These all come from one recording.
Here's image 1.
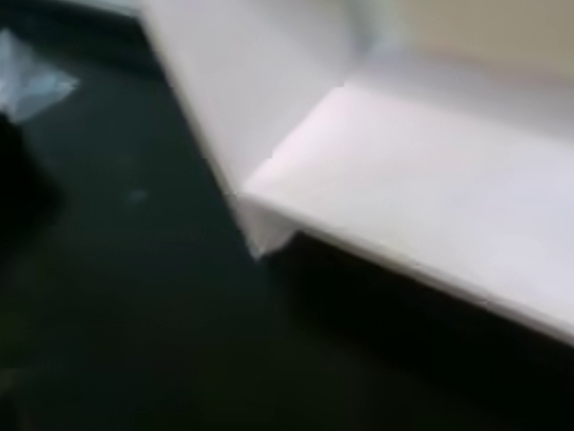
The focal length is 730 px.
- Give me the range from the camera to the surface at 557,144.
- ~490 mm
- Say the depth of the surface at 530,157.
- ~489 mm
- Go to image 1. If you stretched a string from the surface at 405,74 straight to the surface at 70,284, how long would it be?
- ~350 mm
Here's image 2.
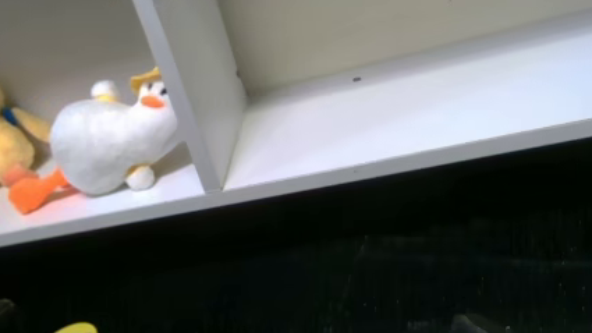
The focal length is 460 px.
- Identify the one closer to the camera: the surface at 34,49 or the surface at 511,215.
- the surface at 511,215
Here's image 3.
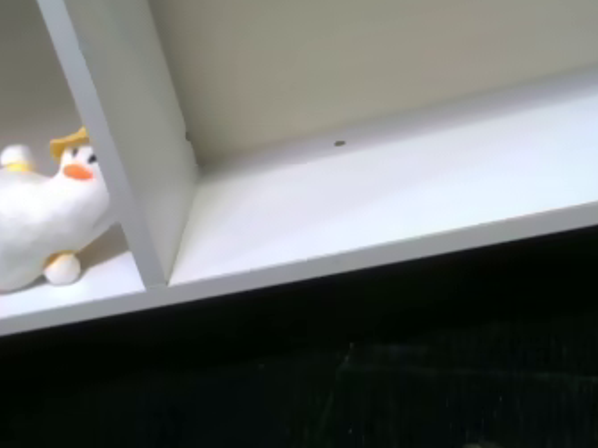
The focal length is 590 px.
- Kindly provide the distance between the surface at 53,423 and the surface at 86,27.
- ~247 mm
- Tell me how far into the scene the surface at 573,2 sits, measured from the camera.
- ~469 mm
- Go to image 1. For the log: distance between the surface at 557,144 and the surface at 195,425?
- ~326 mm
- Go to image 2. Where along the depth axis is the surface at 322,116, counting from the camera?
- ~394 mm
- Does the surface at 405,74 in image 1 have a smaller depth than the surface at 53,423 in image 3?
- nope
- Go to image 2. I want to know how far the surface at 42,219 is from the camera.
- ~341 mm
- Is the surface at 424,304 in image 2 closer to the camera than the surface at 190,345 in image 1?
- yep
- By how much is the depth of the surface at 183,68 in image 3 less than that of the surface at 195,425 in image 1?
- 75 mm
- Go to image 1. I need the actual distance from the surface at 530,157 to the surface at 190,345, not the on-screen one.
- ~297 mm
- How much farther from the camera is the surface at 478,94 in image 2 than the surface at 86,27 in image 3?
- 86 mm
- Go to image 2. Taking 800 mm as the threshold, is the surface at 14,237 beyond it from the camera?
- nope
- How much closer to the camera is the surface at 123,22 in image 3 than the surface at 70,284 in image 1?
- 318 mm
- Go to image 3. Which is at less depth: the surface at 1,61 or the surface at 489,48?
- the surface at 1,61
